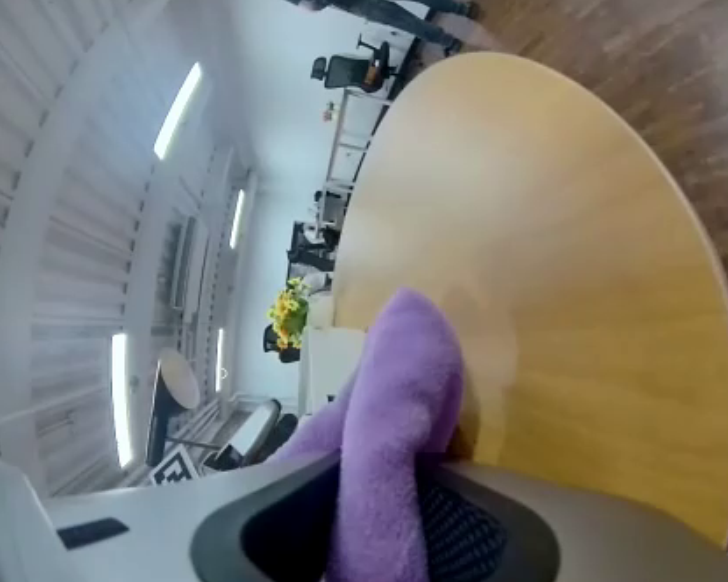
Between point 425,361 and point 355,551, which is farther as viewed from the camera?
point 425,361

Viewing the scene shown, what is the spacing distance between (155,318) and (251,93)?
341.7 centimetres

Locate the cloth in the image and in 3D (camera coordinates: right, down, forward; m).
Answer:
(402, 405), at (0.014, 0.042, 0.091)

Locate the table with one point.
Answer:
(570, 281)

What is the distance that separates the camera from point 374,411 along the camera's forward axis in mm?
91

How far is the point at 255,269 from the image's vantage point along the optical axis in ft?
16.18

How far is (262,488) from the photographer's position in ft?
0.20

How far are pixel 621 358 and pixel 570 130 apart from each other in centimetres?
9.9

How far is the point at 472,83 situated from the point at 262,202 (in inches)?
219.03

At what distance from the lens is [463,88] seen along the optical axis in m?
0.19

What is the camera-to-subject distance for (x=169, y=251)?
340.4 centimetres

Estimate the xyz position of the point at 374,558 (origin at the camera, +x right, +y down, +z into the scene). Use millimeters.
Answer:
(2, 84, 59)

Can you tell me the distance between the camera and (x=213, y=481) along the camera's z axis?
6.0 centimetres

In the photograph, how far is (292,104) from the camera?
3480 mm

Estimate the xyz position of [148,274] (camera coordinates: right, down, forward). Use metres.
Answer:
(-2.594, -0.258, 2.732)

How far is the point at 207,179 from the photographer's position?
421.3 centimetres

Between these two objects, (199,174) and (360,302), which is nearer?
(360,302)

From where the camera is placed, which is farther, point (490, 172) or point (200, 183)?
point (200, 183)

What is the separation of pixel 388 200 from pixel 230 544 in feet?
1.25
